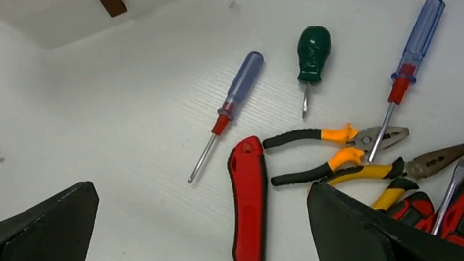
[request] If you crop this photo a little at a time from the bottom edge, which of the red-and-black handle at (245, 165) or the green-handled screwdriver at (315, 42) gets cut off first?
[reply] the red-and-black handle
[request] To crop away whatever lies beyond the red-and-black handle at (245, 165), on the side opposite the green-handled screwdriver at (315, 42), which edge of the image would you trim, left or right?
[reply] left
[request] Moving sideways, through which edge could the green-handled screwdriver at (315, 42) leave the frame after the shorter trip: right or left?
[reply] right
